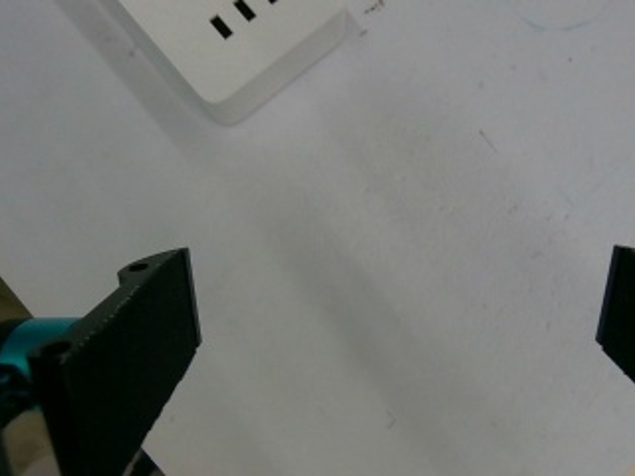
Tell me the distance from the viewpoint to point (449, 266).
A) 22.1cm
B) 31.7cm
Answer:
A) 22.1cm
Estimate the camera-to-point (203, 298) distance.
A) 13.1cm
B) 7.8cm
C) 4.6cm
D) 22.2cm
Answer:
D) 22.2cm
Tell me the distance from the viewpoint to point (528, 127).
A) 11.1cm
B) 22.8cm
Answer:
B) 22.8cm
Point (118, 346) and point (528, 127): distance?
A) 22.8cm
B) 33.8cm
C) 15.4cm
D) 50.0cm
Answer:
A) 22.8cm
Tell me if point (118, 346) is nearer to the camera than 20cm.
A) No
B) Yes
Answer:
B) Yes
